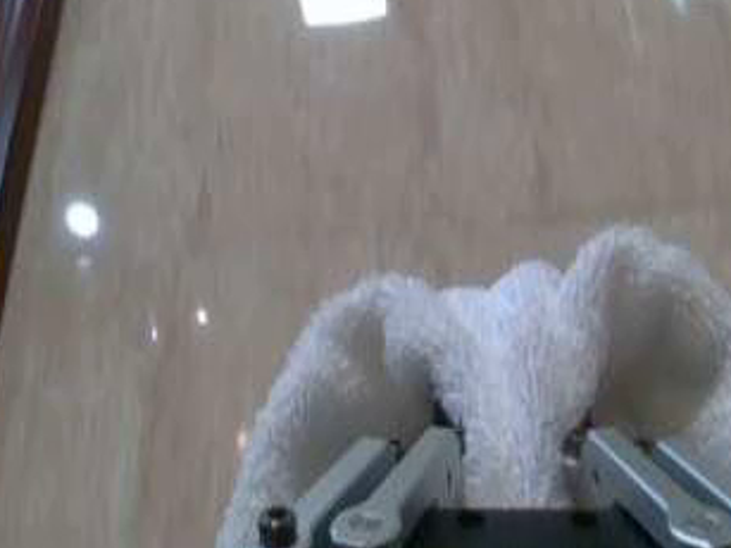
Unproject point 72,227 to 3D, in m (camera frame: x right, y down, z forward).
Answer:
(-0.163, -0.021, 0.464)

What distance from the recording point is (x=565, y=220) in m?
0.429

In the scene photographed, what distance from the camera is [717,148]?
1.422ft

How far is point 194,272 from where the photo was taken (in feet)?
1.464

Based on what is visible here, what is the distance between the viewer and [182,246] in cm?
45.3

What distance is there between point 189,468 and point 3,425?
0.099 m

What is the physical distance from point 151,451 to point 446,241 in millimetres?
172

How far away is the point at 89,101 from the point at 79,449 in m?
0.168

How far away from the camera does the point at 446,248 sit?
1.417ft

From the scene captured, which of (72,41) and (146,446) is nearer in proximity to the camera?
(146,446)

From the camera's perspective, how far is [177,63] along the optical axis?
504 mm

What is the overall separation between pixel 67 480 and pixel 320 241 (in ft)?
0.501

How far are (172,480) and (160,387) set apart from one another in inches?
1.54

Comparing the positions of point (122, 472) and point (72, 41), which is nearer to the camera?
point (122, 472)

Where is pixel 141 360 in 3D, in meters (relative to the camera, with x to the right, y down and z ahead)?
(-0.115, 0.033, 0.430)

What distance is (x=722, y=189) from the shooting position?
423 mm

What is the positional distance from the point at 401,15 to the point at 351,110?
0.213 ft

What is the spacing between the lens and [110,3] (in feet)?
1.729

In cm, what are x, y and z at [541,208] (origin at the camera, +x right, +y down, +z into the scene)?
(10.2, -2.8, 43.4)

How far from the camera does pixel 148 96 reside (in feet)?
1.625
